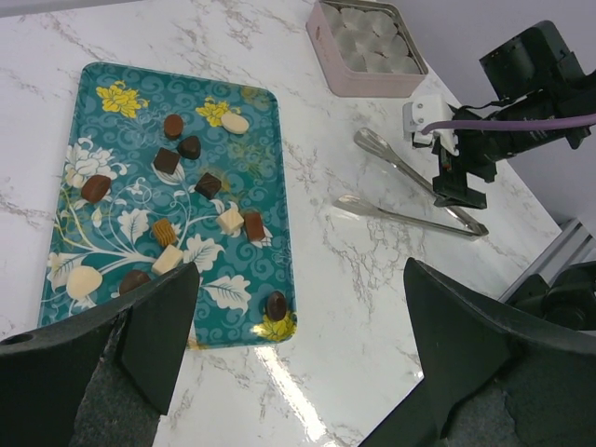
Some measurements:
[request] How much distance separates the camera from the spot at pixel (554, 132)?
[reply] 37.7cm
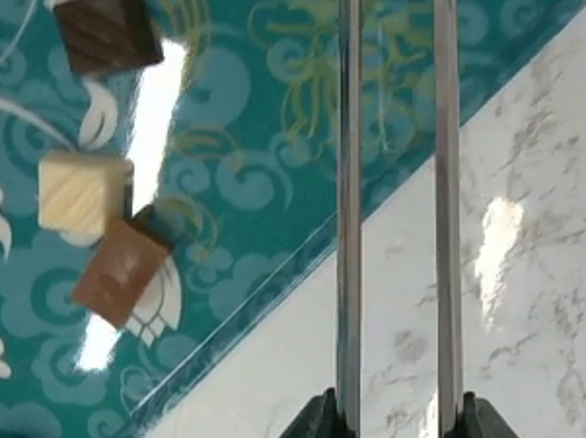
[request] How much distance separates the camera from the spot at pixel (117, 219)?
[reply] 28.0cm
